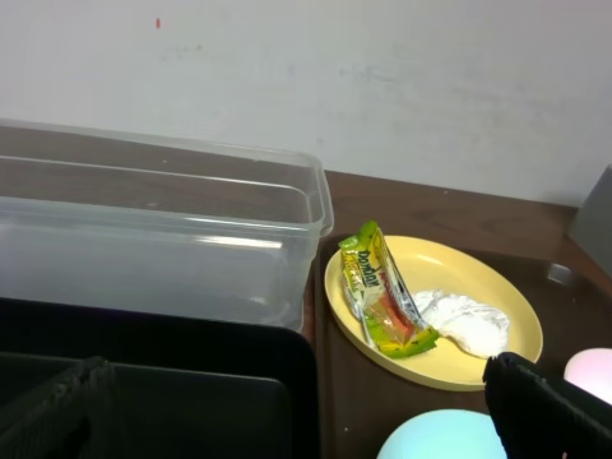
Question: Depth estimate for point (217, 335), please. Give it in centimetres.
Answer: Somewhere near 27.4 cm.

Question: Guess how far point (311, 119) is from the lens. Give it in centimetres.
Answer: That's 57.5 cm.

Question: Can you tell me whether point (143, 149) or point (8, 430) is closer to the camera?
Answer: I'd say point (8, 430).

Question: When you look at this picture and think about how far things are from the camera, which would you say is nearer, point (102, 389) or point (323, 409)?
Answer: Closer: point (102, 389)

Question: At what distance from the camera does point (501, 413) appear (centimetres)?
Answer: I'd estimate 9.1 cm.

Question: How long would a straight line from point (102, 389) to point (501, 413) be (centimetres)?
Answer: Estimated: 8.7 cm.

